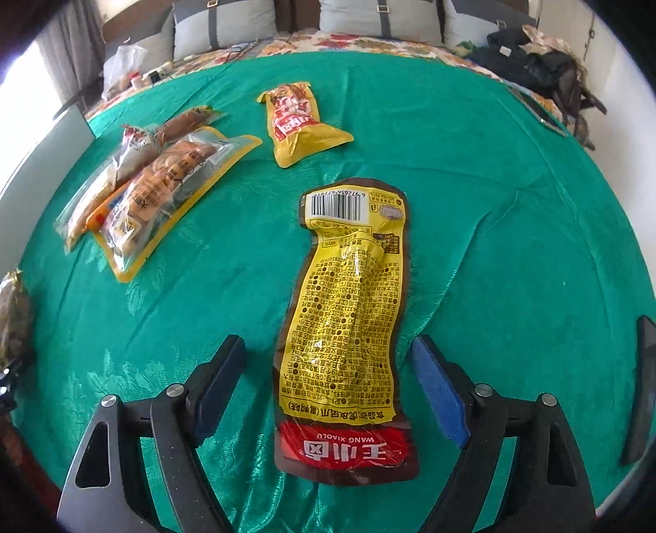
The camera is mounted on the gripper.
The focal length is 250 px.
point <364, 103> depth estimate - 230 millimetres
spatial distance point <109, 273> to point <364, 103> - 295 millimetres
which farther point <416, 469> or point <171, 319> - Point <171, 319>
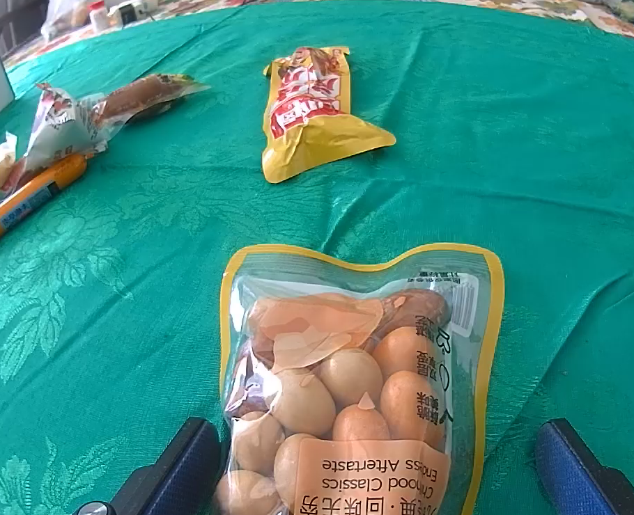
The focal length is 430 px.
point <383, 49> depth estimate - 317 millimetres
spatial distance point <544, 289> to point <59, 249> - 222 millimetres
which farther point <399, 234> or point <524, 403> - Point <399, 234>
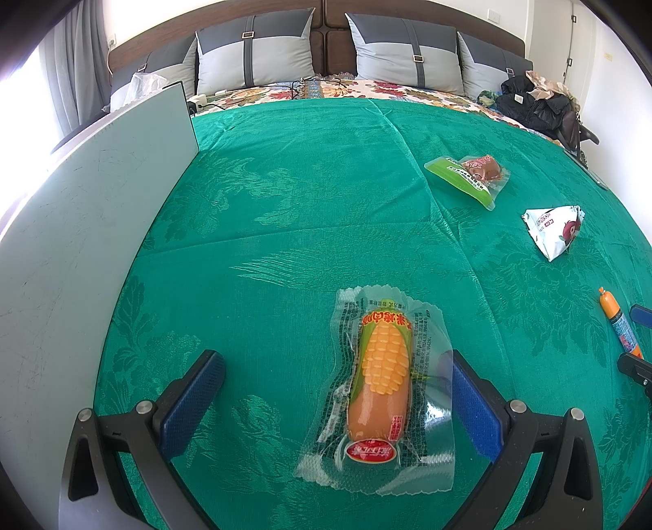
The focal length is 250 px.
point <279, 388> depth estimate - 106 millimetres
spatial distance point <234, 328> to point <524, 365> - 163 millimetres
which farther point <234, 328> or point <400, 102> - Point <400, 102>
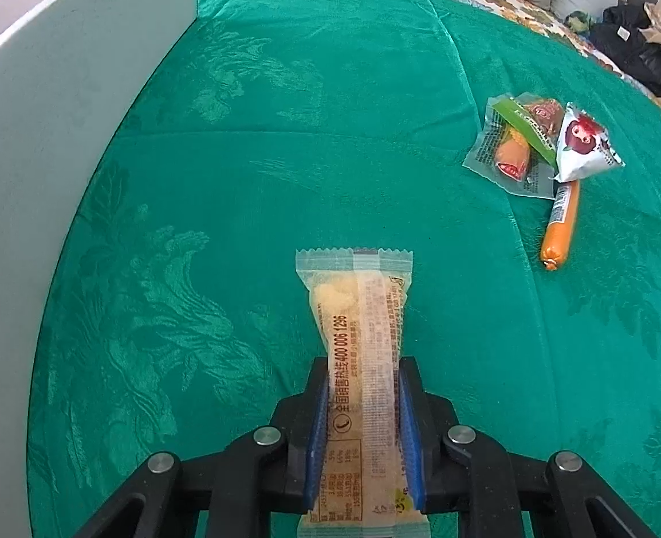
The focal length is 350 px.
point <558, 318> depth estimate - 159 millimetres
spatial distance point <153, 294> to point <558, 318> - 200 millimetres
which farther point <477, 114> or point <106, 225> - Point <477, 114>
